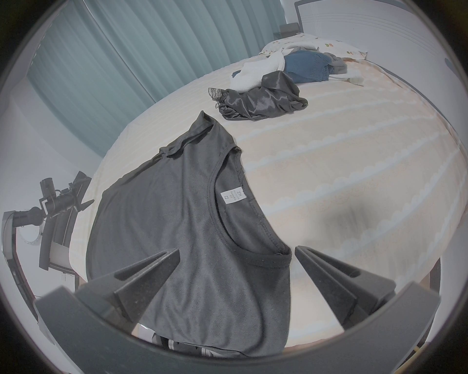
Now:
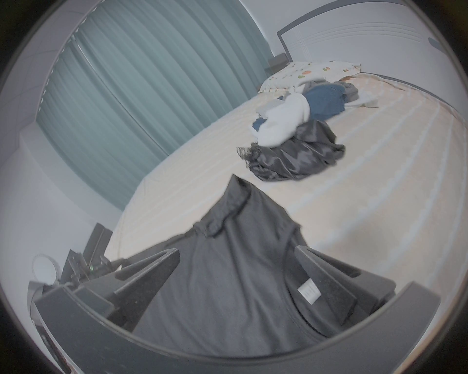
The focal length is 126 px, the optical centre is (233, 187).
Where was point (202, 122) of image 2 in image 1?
[197, 74]
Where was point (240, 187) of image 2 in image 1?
[204, 120]
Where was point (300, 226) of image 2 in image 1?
[240, 150]
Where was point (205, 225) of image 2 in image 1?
[168, 148]
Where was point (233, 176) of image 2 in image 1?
[201, 112]
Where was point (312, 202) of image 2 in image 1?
[258, 136]
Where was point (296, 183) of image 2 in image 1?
[252, 122]
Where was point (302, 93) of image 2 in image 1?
[287, 53]
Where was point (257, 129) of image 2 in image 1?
[233, 76]
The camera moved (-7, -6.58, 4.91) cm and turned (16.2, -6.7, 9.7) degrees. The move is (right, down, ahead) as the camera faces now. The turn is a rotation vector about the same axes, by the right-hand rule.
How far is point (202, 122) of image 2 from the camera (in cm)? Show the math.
Same point in image 1: (197, 74)
Lens distortion: too large to triangulate
Estimated depth ≈ 134.2 cm
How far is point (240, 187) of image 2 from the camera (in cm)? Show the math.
Same point in image 1: (204, 120)
Lens distortion: too large to triangulate
Estimated depth ≈ 27.0 cm
